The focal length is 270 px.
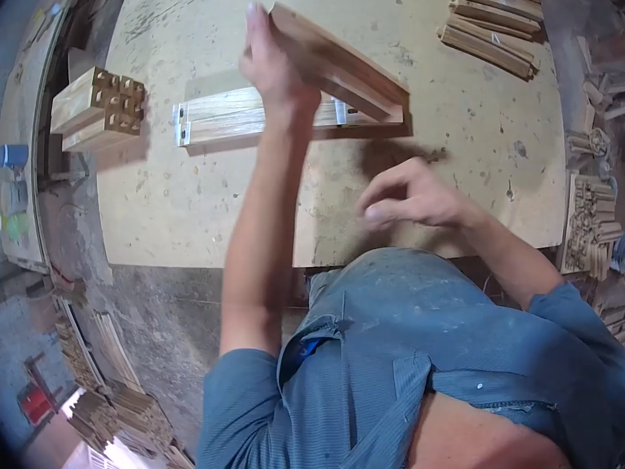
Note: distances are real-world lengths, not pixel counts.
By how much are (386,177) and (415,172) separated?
35 millimetres

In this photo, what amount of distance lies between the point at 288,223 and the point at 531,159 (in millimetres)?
531

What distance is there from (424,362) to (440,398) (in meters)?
0.038

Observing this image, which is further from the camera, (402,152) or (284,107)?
(402,152)

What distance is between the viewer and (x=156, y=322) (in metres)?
1.708

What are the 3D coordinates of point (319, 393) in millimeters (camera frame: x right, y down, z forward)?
(1, 140, 213)

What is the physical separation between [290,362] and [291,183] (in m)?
0.192

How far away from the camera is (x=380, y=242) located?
0.530 m

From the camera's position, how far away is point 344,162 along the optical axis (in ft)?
1.648

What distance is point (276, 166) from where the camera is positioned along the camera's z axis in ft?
0.916

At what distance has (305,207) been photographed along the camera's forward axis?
0.533 meters

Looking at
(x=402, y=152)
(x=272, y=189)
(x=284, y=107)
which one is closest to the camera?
(x=284, y=107)

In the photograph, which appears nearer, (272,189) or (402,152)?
(272,189)

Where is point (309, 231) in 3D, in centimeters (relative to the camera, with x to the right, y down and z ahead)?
(-0.6, -0.6, 54.4)

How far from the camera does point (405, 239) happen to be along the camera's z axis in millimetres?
522

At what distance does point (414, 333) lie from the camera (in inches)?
9.78

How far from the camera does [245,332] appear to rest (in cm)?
30.2

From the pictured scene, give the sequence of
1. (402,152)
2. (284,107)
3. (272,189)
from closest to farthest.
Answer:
(284,107) → (272,189) → (402,152)

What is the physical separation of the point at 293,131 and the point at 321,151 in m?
0.248

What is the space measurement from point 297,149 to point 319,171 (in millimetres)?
238

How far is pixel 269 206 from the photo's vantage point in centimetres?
29.2

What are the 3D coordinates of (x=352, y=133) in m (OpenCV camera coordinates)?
(0.072, -0.188, 0.484)
